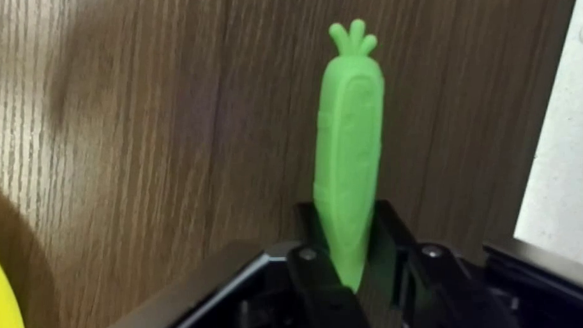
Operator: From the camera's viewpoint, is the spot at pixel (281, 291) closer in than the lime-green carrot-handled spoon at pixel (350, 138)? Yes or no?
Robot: Yes
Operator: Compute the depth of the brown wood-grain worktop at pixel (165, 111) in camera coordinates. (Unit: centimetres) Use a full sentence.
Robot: The camera is 18.6 centimeters from the brown wood-grain worktop at pixel (165, 111).
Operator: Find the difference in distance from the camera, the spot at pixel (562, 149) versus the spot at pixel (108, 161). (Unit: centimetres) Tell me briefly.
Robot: Looks like 3.5 centimeters.
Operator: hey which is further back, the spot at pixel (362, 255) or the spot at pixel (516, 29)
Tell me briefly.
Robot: Looks like the spot at pixel (516, 29).
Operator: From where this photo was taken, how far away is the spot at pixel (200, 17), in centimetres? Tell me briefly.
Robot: 18.2 centimeters.
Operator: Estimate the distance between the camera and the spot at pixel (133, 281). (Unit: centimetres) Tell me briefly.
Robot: It's roughly 19.4 centimeters from the lens.
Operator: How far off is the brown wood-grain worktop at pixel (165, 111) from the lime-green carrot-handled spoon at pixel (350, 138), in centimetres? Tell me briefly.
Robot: It comes to 7.7 centimeters.
